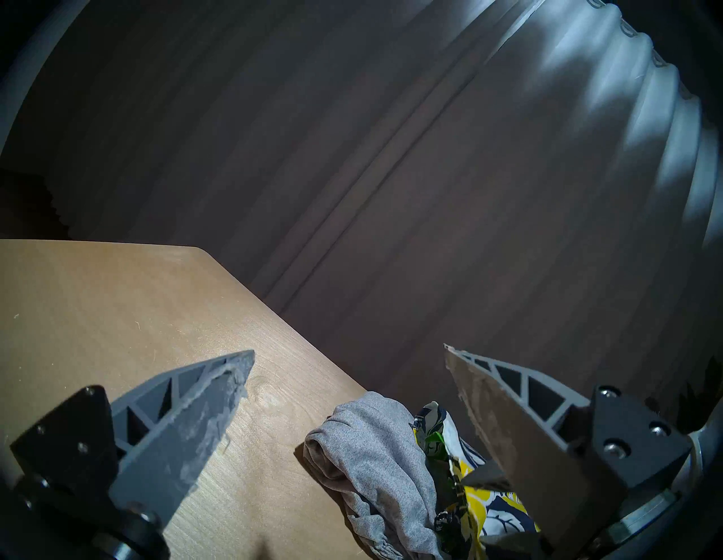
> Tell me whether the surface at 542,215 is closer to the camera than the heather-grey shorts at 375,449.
No.
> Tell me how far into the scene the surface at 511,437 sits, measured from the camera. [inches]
2.7 in.
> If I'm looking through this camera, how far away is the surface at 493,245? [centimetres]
93.8 cm.
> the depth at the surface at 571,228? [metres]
0.904 m.
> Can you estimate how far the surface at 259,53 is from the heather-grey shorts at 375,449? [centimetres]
133.3 cm.
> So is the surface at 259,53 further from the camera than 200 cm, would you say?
No.
